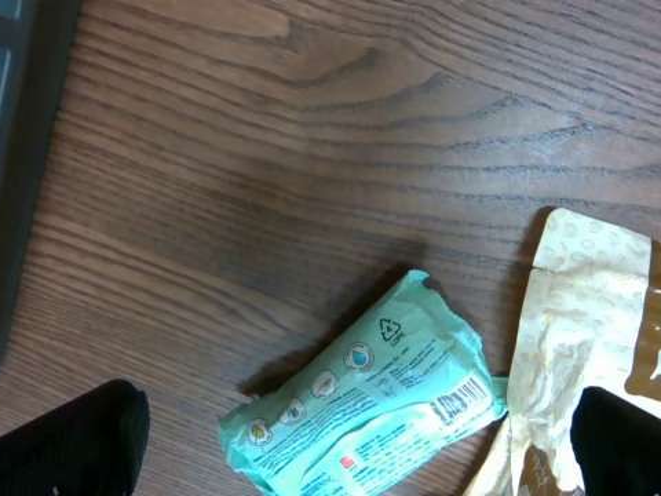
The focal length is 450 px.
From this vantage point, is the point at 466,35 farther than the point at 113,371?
No

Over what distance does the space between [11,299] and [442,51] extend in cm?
24.4

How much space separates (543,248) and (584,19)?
0.095 metres

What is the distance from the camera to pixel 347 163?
203 mm

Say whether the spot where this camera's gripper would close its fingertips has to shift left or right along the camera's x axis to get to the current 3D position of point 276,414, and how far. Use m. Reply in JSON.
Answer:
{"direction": "left", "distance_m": 0.028}

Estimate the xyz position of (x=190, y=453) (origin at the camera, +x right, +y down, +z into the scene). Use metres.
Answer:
(-0.076, 0.112, 0.246)

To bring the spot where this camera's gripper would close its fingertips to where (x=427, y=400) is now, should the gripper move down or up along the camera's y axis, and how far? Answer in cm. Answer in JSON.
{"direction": "down", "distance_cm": 3.3}

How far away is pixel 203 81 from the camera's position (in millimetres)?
206

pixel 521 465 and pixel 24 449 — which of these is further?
pixel 521 465

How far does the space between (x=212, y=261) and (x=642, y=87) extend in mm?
206

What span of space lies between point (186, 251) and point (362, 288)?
0.088 m

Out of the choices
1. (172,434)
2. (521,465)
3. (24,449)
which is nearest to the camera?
(24,449)

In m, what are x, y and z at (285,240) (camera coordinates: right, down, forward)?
(-0.021, -0.004, 0.214)

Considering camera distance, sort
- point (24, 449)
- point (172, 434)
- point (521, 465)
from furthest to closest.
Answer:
point (172, 434)
point (521, 465)
point (24, 449)

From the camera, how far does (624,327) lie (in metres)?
0.167

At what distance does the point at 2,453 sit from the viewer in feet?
0.213

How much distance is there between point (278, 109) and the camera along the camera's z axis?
20.3 cm

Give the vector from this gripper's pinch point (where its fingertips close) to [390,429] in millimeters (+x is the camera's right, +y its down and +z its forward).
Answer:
(23, 48, 106)

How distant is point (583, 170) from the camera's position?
0.188 m

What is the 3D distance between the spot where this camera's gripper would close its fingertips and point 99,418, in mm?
48

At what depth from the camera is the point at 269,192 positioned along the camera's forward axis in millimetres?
211

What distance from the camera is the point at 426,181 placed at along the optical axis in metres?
0.199

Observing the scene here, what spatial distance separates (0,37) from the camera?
0.163 metres

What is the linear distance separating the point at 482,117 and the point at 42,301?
0.782 ft

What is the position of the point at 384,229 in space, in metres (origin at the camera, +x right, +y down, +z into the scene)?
(0.025, -0.009, 0.206)

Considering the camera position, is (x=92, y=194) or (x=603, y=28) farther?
(x=92, y=194)

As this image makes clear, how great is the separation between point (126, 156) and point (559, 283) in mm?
204
